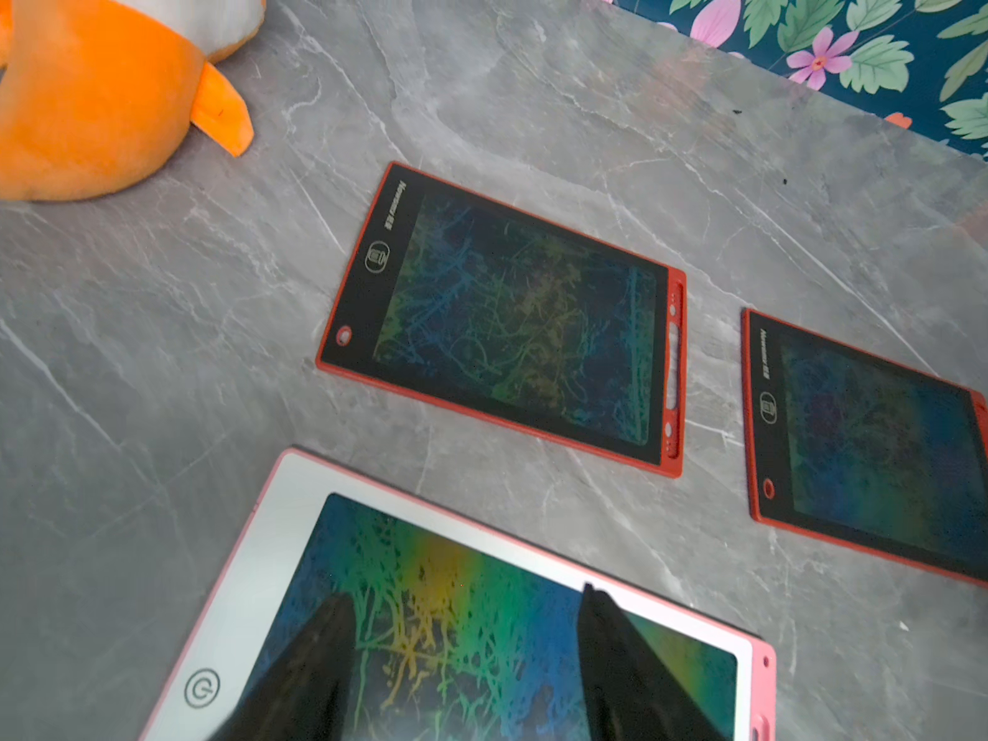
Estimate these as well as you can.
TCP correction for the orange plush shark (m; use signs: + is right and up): -0.179, +0.116
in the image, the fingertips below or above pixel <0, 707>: above
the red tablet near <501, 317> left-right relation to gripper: right
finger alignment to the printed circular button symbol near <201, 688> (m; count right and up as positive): -0.115, -0.097
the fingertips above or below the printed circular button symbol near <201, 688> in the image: above
